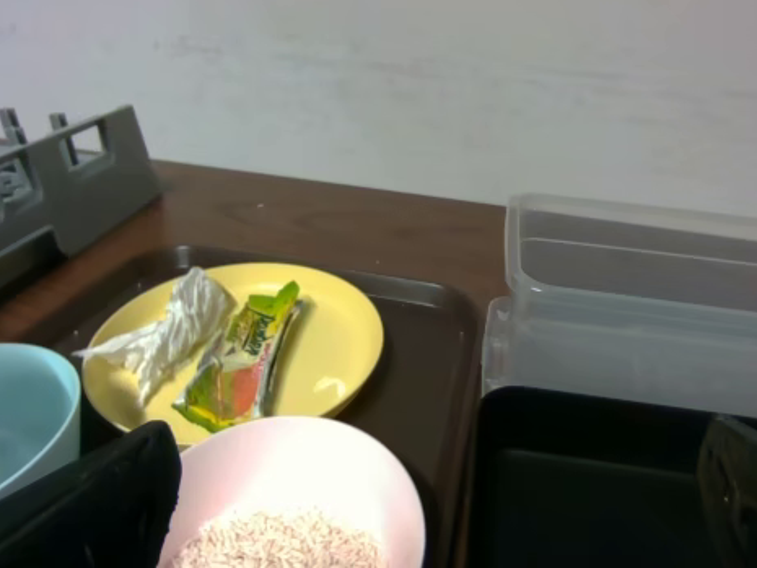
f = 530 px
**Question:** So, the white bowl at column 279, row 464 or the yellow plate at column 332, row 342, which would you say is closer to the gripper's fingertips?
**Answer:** the white bowl

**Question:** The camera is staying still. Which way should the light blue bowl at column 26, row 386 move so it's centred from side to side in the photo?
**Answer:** right

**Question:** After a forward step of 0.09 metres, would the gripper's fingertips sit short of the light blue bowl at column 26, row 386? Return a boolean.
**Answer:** true

